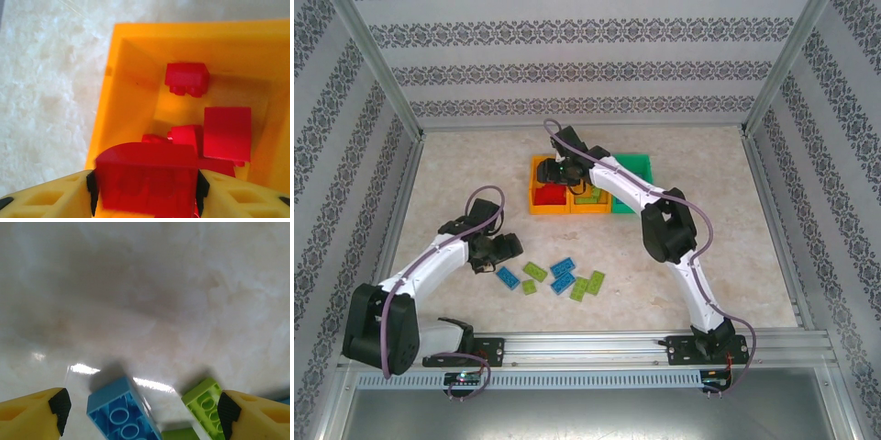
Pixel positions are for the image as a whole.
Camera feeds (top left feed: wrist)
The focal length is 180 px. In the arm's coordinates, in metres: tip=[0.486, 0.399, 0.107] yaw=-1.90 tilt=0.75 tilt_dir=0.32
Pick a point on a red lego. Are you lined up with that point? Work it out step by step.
Red lego: at (145, 163)
Where the gripper would land if lowered vertically: (146, 178)
Error right in the picture: about 0.006 m
Error up in the picture: about 0.010 m
Picture right, in the arm's axes = (cos(yaw), sin(yaw)) = (cos(-1.90), sin(-1.90)) = (-0.323, -0.946)
Picture up, in the arm's axes = (-sin(yaw), cos(yaw)) = (0.946, -0.323)
Move = error right * picture right + error up * picture up = 0.006 * (-0.323, -0.946) + 0.010 * (0.946, -0.323) = (0.008, -0.009) m
Target = tip + move = (0.486, 0.399) + (0.008, -0.009) = (0.494, 0.390) m
Distance to move = sqrt(0.008^2 + (-0.009)^2) = 0.012 m
Lined up (within 0.02 m)? 0.012 < 0.02, so yes
